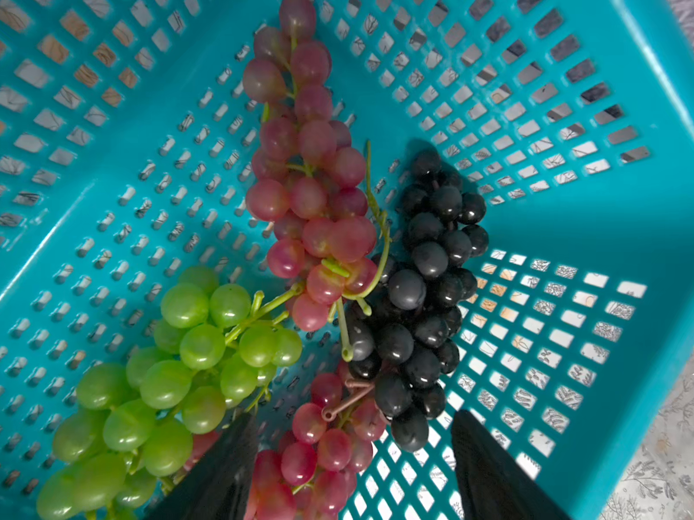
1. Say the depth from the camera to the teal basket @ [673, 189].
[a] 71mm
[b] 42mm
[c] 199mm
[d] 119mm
[d] 119mm
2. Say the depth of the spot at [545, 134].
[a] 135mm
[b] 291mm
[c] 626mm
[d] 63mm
[a] 135mm
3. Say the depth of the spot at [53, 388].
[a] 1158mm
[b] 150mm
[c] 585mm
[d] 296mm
[b] 150mm
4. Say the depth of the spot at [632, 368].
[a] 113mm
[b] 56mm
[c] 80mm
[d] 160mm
[a] 113mm
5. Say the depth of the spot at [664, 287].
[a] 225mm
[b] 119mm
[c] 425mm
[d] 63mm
[b] 119mm
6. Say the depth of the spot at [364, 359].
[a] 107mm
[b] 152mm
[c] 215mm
[b] 152mm
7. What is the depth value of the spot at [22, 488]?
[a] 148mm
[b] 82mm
[a] 148mm
